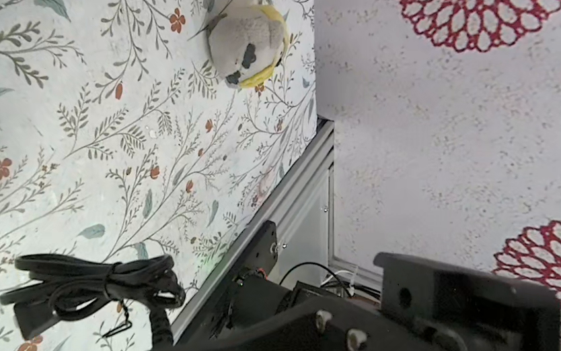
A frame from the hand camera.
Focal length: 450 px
What's the camera depth reading for pixel (270, 81)?
48.4 cm
Pixel (316, 237) is how far from pixel (44, 130)?
53.6 cm
Give me the range from the camera to pixel (198, 244).
44.0 cm
Pixel (438, 195) to pixel (198, 244), how far?
41.5 cm
Pixel (288, 172) — depth?
59.0 cm
Could you check which is nearer to the camera, pixel (44, 130) or pixel (516, 282)?
pixel (516, 282)
Tell me the distance between the camera and pixel (438, 195).
72.2 cm
Give me the depth of pixel (316, 237).
73.7 cm
